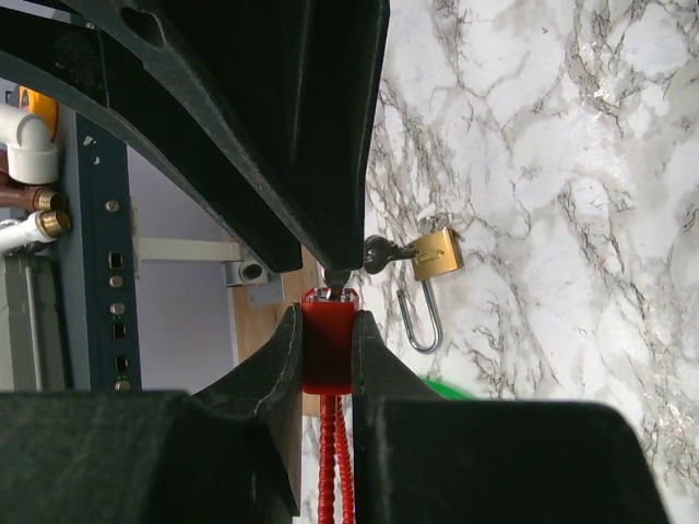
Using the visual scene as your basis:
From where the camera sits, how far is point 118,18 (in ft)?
0.290

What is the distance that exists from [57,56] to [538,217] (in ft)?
1.255

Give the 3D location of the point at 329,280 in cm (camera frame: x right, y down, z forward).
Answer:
(-0.8, 0.4, 14.1)

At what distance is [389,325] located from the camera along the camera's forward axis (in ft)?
1.740

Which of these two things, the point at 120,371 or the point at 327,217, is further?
the point at 120,371

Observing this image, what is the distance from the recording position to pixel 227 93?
101 mm

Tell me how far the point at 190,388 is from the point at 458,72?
0.629m

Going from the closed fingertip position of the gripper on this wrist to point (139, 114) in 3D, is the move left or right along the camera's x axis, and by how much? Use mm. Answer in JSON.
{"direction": "left", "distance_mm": 59}

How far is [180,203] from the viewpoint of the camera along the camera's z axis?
0.764m

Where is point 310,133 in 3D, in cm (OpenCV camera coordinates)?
(-1.2, -3.7, 12.0)

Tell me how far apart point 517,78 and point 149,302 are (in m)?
0.617

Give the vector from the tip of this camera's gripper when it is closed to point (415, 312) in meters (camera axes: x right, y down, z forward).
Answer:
(0.080, 0.035, 0.353)

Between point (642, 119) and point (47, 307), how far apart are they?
541mm

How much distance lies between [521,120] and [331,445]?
37.9cm

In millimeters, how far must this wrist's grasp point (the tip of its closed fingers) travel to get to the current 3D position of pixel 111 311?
304

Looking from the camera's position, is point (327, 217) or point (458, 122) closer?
point (327, 217)

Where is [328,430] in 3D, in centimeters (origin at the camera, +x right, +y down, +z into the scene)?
(-0.8, 5.2, 13.6)

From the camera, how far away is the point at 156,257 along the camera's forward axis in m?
0.550

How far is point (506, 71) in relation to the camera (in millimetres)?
420

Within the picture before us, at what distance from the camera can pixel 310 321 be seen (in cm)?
13.4

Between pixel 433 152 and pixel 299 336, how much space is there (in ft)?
1.336

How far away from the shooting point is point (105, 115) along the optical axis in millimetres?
130

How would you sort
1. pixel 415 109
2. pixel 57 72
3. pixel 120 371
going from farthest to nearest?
pixel 415 109 > pixel 120 371 > pixel 57 72

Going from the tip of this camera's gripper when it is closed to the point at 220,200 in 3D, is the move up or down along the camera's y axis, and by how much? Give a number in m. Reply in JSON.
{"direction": "up", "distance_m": 0.041}

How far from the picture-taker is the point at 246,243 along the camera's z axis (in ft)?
0.492

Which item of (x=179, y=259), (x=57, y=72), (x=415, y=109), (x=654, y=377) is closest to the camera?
(x=57, y=72)

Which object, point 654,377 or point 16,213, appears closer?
point 654,377
